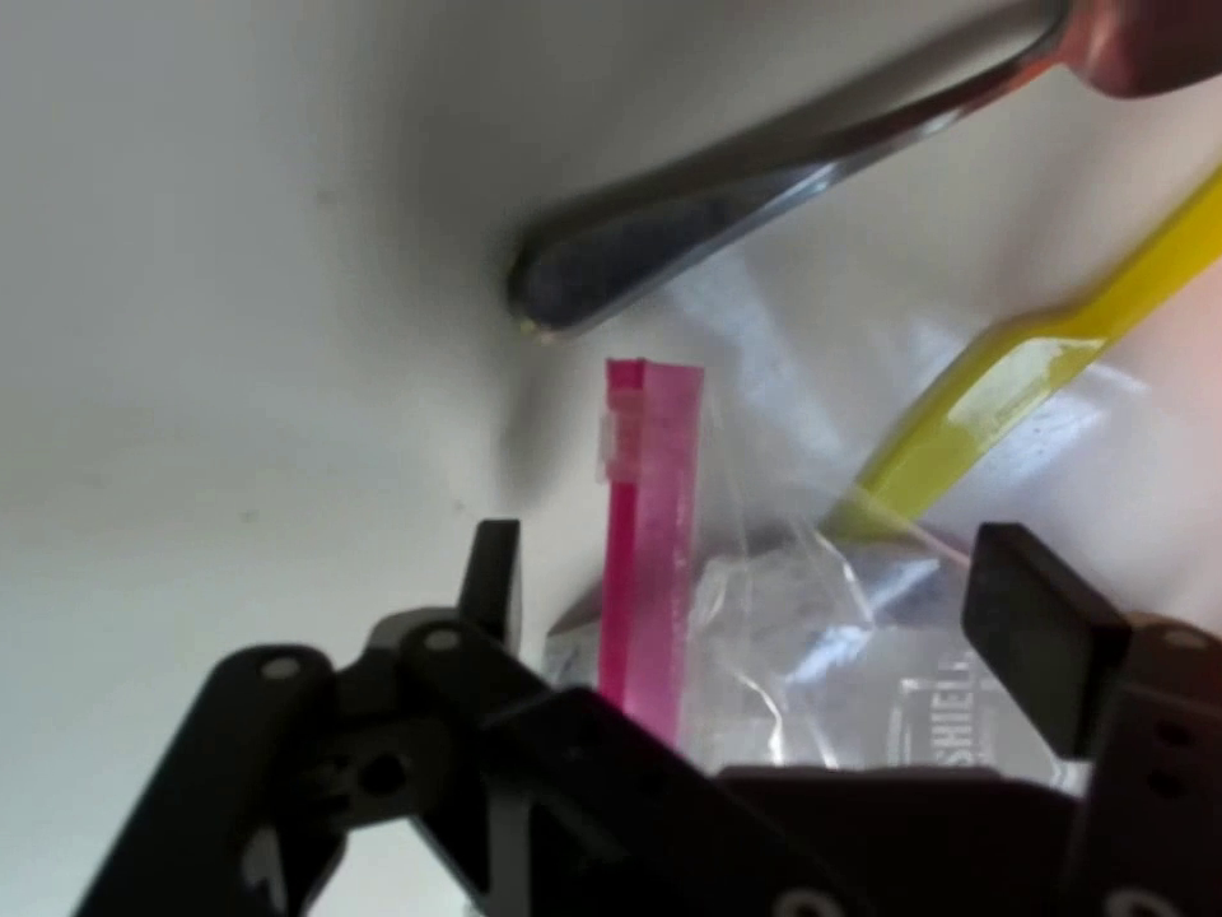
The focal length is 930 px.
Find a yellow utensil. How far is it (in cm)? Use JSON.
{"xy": [1020, 369], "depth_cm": 20.2}
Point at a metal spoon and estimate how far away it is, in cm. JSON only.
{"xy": [714, 209], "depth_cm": 15.3}
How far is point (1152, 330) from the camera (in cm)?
21.6
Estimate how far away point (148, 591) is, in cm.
14.6
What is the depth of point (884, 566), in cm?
21.4
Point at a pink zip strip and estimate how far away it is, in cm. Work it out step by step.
Location: (651, 534)
Edges: (606, 551), (690, 553)
Size in pixels = √((690 − 606)² + (553 − 551)²) = 84 px
Actual size ≈ 1.3 cm
Depth = focal length × actual size ÷ size in pixels = 930 × 1.3 ÷ 84 = 14.4 cm
